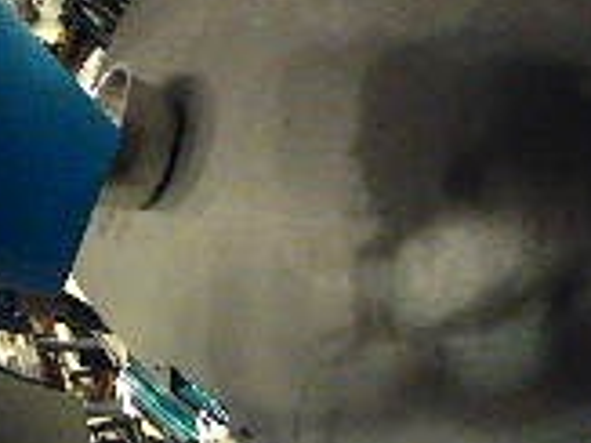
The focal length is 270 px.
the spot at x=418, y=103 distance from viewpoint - 18.0 centimetres
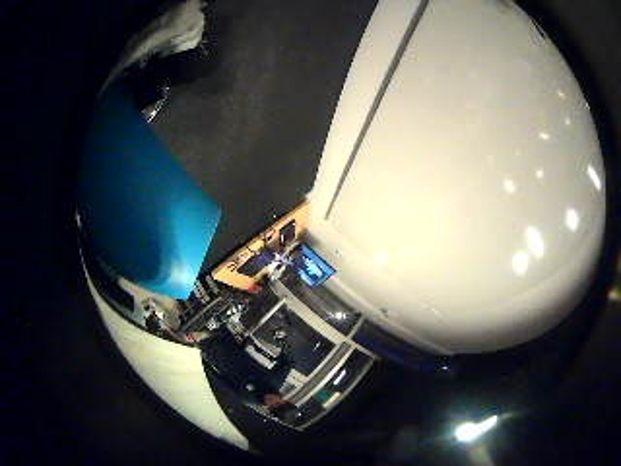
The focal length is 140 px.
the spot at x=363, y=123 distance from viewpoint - 58.0 centimetres
